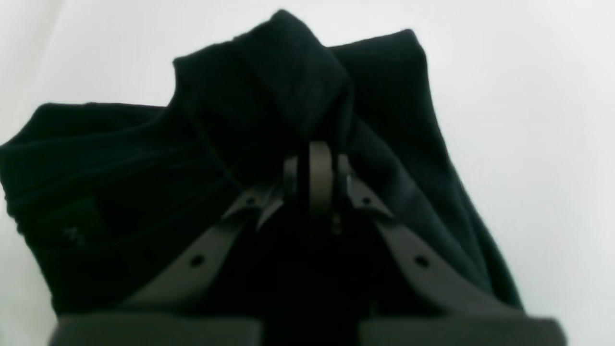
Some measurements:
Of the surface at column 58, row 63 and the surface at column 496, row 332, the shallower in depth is the surface at column 496, row 332.
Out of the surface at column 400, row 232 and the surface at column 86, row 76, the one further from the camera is the surface at column 86, row 76.
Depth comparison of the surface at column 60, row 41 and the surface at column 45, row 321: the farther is the surface at column 60, row 41.
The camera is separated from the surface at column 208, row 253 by 6.5 centimetres.
